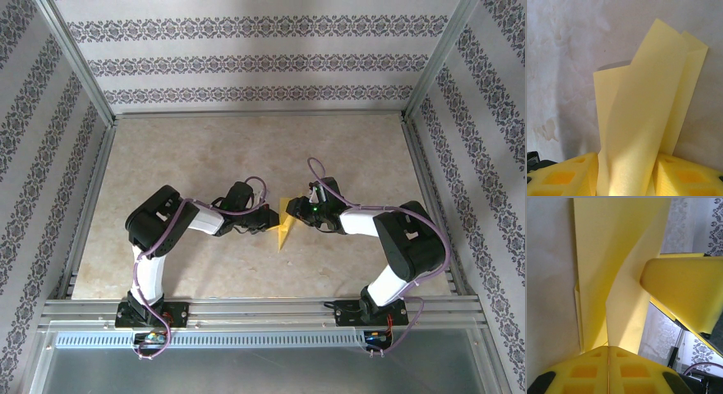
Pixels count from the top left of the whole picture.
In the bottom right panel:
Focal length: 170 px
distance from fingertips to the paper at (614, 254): 2 in
